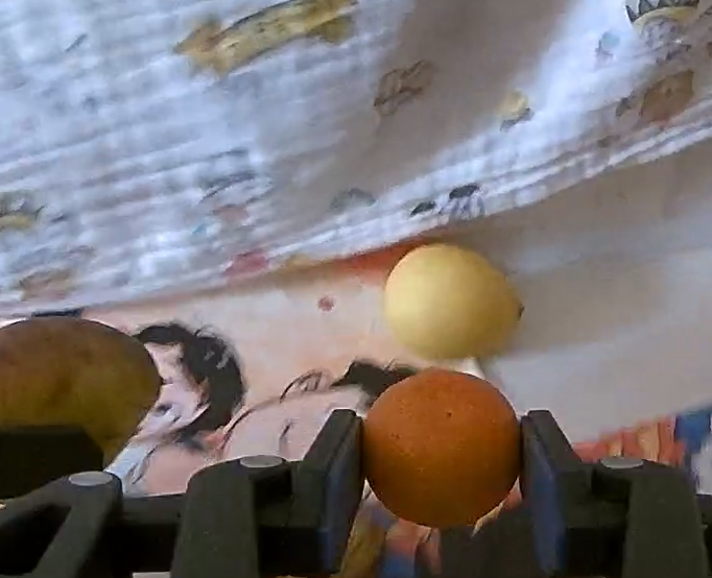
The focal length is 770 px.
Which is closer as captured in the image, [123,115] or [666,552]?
[666,552]

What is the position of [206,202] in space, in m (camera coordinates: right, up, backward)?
(-0.066, 0.037, -0.339)

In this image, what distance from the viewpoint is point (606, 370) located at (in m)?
0.369

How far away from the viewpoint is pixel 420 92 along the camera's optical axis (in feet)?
1.069

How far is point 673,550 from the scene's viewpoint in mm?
73

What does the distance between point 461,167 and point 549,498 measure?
0.871 ft

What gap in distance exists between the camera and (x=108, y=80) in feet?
0.964

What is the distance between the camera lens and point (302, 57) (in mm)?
298

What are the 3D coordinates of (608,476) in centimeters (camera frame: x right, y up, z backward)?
(3.3, -2.5, -9.8)

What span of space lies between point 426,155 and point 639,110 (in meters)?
0.102

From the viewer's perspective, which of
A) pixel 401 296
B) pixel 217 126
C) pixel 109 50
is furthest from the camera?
pixel 401 296

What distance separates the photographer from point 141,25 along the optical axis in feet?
0.923

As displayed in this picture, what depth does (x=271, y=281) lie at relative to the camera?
406 mm

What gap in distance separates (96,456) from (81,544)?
123 mm

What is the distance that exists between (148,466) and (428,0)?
23.1 cm

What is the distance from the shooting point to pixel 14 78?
0.287m

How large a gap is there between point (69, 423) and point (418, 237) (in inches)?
8.47

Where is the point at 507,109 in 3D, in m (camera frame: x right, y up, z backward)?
(0.068, 0.081, -0.341)

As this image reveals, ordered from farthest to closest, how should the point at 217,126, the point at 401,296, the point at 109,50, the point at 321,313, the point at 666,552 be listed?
the point at 321,313 > the point at 401,296 > the point at 217,126 > the point at 109,50 > the point at 666,552

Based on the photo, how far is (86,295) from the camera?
368 millimetres

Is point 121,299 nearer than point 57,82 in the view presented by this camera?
No

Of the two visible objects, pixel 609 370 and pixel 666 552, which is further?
pixel 609 370

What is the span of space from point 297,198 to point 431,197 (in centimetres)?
6.4
